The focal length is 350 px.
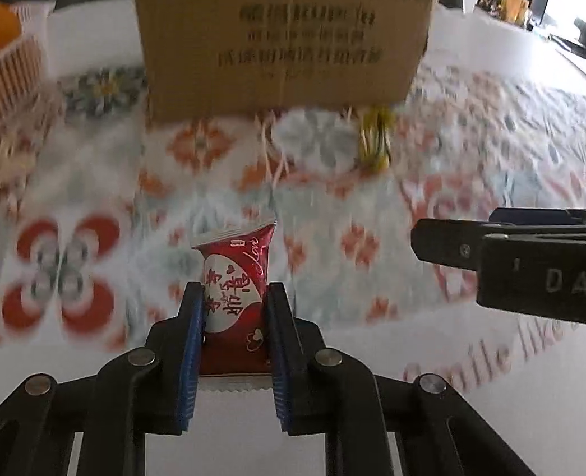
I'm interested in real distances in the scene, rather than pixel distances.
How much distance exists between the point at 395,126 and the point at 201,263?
0.207m

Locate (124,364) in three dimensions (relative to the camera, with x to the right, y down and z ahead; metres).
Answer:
(-0.039, 0.032, 0.072)

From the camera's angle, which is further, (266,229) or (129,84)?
(129,84)

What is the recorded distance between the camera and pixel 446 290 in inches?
8.01

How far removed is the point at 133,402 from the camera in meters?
0.062

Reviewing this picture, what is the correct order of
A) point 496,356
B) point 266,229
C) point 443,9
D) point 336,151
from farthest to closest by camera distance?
point 443,9 → point 336,151 → point 496,356 → point 266,229

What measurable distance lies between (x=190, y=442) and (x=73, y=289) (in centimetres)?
10.9

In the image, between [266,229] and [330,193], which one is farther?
[330,193]

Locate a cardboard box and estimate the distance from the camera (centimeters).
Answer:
(283,21), 20.5 centimeters

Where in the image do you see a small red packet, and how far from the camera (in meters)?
(234, 295), 0.111 meters

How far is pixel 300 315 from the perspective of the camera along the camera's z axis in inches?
7.24

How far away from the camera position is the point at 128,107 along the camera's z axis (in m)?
0.264

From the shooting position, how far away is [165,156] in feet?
0.772

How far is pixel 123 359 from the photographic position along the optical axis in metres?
0.073

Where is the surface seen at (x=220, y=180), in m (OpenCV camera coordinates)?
(-0.049, -0.039, 0.229)

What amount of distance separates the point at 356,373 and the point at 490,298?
0.135ft

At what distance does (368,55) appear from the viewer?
24.8cm

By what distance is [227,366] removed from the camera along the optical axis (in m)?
0.101

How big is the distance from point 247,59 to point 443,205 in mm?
181
